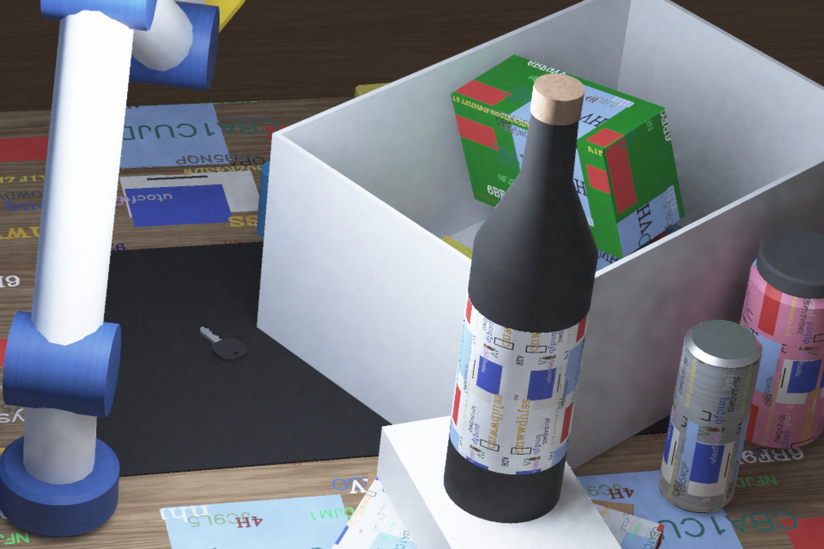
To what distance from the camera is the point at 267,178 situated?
2263 millimetres

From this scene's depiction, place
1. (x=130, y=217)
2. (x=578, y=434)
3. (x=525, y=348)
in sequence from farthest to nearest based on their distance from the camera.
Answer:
(x=130, y=217) > (x=578, y=434) > (x=525, y=348)

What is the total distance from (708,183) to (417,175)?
25.0 cm

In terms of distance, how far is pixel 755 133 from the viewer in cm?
228.8

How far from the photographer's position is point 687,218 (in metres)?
2.367

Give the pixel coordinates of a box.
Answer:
[607,157]

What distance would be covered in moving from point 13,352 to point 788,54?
263.5 centimetres

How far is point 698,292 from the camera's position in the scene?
2103 millimetres

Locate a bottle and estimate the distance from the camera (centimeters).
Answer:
(524, 326), 179.3 centimeters

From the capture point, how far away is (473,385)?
1.836m

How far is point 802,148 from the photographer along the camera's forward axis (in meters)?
2.257

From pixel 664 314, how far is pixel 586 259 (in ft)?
1.006

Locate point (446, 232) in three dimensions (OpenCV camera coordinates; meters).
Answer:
(0.027, -0.032, 2.309)

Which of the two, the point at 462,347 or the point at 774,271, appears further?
the point at 774,271

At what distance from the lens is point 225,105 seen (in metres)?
2.447

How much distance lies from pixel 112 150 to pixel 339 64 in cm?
236.2

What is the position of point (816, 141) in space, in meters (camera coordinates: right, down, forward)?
(0.305, -0.100, 2.245)

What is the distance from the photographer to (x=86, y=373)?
1.916 metres

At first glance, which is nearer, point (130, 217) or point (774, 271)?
point (774, 271)
